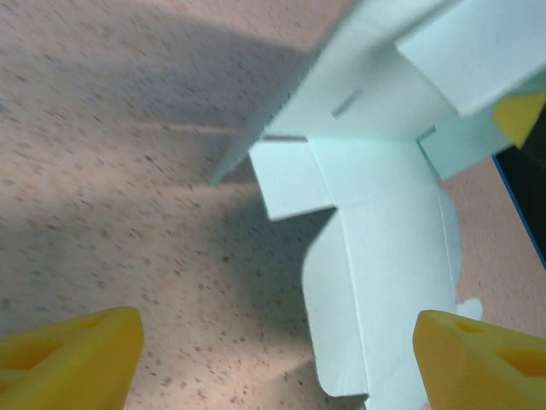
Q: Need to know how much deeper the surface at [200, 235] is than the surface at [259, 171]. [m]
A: About 0.052m
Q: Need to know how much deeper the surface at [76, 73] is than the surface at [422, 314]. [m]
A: About 0.099m
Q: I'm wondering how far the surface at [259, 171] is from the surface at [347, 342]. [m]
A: About 0.095m
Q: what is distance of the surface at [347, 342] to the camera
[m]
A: About 0.163m
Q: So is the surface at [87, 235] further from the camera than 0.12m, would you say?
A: Yes
